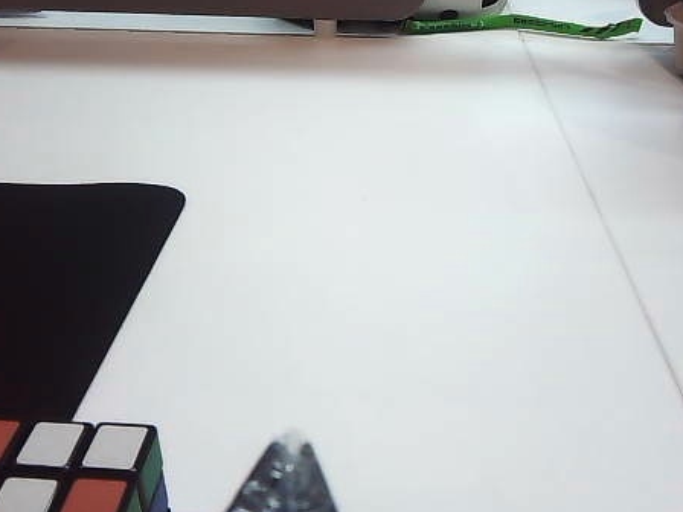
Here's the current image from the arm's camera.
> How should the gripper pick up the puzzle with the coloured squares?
Grip it gently across two opposite sides, keeping the jaws square to its faces so its layers don't twist.
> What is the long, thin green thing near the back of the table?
A green strap with dark lettering
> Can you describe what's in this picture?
A white tabletop with a black mat on the left, a Rubik's cube in the lower left corner, a gripper tip at the bottom and a green strap near the back.
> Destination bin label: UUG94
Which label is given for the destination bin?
The destination bin's label is UUG94.
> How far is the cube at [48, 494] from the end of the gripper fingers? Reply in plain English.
Straight-line range from the fingertips to the cube at [48, 494]: 13.0 centimetres.
